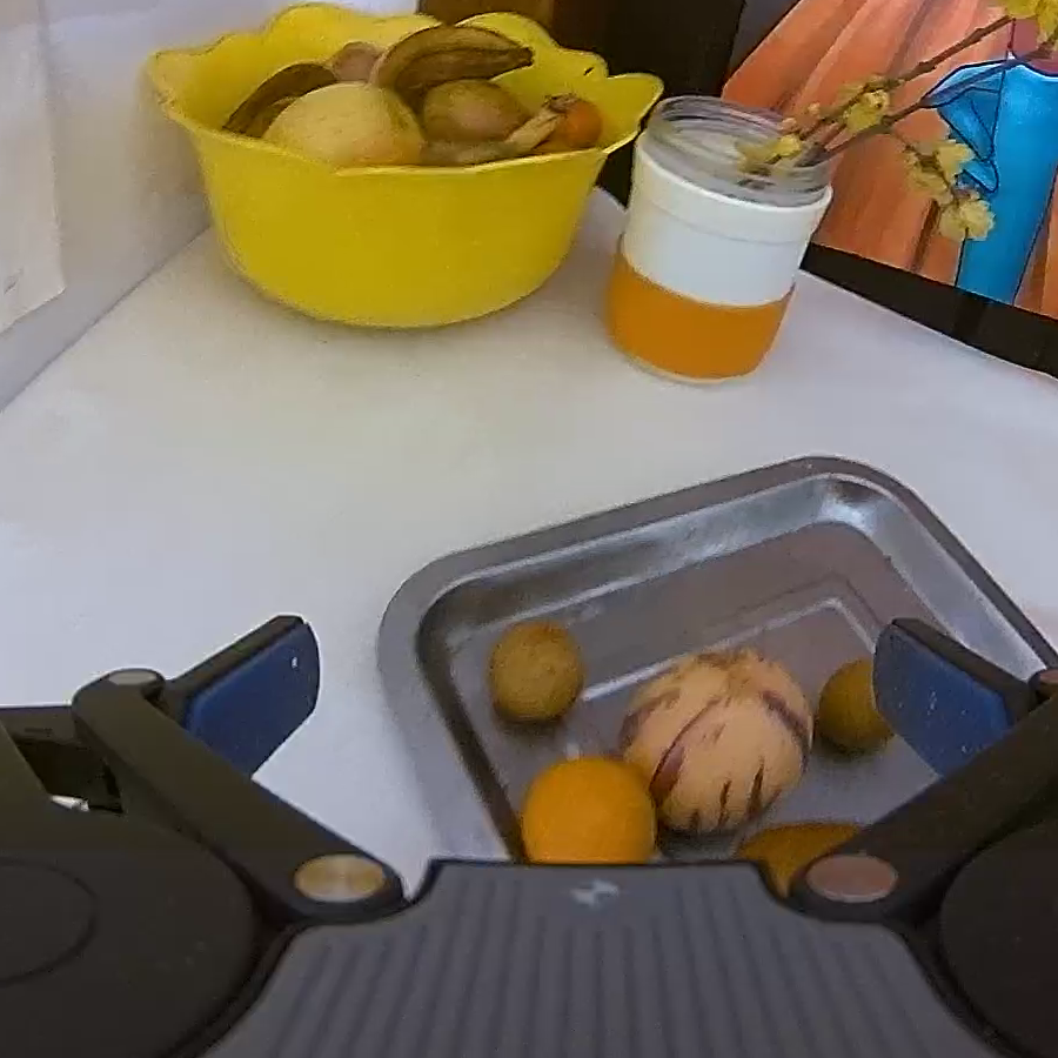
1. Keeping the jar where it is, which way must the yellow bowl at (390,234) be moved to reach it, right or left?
right
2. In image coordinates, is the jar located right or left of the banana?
right
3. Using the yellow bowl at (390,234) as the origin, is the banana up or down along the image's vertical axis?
up
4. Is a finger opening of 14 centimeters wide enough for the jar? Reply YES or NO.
YES
